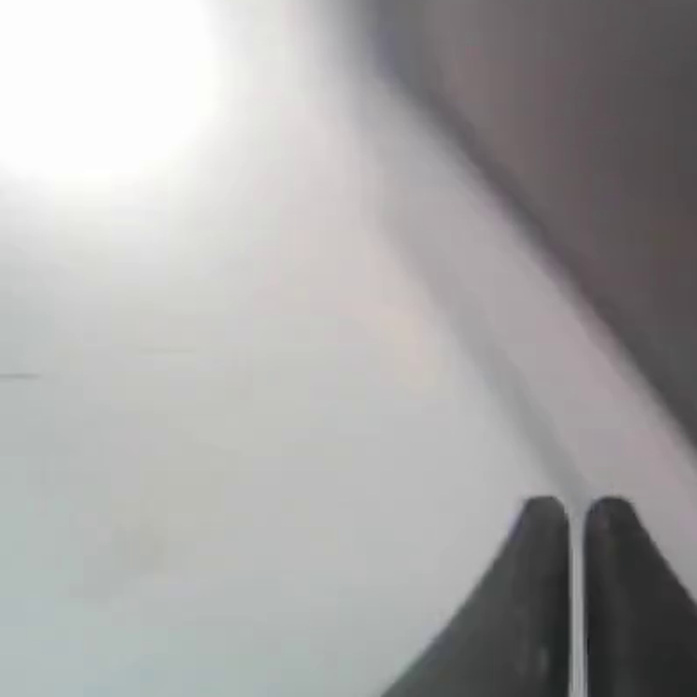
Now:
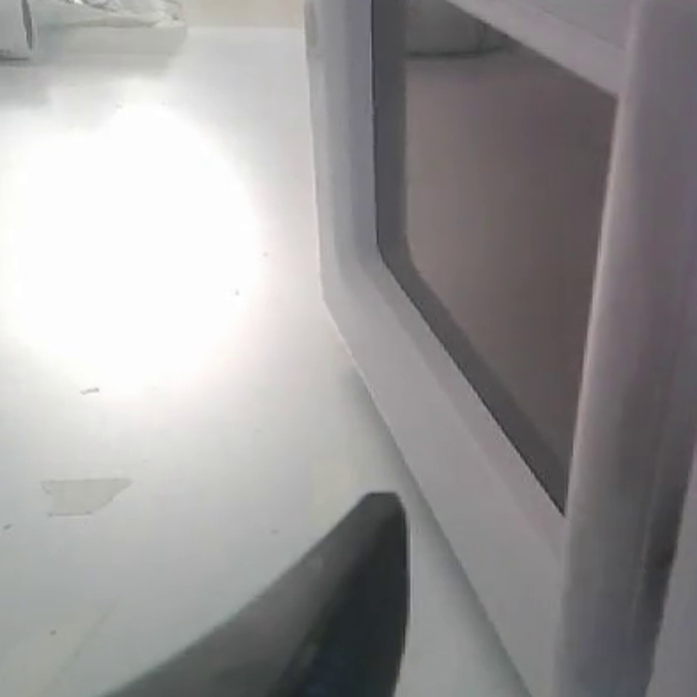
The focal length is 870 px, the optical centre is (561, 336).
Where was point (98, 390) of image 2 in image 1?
[176, 192]
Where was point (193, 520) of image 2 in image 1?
[283, 366]
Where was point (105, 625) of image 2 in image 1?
[203, 468]
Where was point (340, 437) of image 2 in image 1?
[424, 296]
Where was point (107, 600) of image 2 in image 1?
[203, 441]
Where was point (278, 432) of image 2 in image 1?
[362, 279]
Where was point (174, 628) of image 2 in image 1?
[270, 483]
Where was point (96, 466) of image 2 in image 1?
[181, 285]
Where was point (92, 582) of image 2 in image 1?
[187, 419]
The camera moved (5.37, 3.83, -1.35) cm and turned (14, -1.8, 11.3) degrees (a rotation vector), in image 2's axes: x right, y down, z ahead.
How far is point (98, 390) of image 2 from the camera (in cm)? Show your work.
Same point in image 1: (176, 192)
Lens distortion: small
Corrected for the turn = (176, 192) rotated by (-14, 1.8, -11.3) degrees = (209, 480)
Parallax in x = 209 - 98 = 111 px
Pixels from centre = 209 - 561 = -352 px
Depth = (focal length * move right - pixels from centre * move ahead) / parallax = (870 * 5.37 - (-352) * (-1.35)) / 111 = (4671.9 - 475.2) / 111 = 4196.7 / 111 = 37.8 cm
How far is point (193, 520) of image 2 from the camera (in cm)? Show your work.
Same point in image 1: (283, 366)
Lens distortion: small
Corrected for the turn = (283, 366) rotated by (-14, 1.8, -11.3) degrees = (334, 637)
Parallax in x = 334 - 193 = 141 px
Pixels from centre = 334 - 561 = -227 px
Depth = (focal length * move right - pixels from centre * move ahead) / parallax = (870 * 5.37 - (-227) * (-1.35)) / 141 = (4671.9 - 306.45) / 141 = 4365.45 / 141 = 31.0 cm
